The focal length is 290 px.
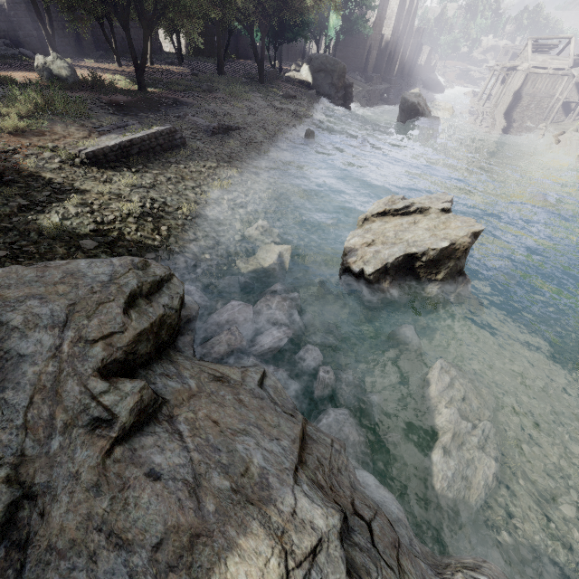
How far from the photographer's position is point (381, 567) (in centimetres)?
262

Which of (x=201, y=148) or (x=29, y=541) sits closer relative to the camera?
(x=29, y=541)

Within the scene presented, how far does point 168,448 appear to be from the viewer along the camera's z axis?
279cm

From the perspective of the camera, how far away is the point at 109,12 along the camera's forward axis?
1753cm

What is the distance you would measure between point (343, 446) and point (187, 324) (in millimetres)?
3163

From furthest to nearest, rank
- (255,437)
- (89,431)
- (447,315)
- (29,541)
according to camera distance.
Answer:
(447,315)
(255,437)
(89,431)
(29,541)

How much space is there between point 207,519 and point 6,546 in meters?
1.48

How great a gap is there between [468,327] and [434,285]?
1819 millimetres

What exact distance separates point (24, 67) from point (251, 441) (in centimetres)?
2189

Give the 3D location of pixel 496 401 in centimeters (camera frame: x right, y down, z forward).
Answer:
(426, 230, 596)

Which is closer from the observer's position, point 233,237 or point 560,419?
point 560,419

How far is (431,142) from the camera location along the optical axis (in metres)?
23.6

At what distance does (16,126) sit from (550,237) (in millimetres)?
20469

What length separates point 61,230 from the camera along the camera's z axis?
19.5ft

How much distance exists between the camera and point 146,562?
208 centimetres

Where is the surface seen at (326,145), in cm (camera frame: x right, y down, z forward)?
(215, -848, 1702)

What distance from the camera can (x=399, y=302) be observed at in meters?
7.23

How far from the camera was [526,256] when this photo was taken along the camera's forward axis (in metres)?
11.4

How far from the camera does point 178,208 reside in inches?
307

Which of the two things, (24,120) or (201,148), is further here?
(201,148)

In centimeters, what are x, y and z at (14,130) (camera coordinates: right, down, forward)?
(-751, -433, 789)

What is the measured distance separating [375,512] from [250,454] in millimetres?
1596

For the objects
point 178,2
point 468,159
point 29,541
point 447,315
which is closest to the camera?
point 29,541
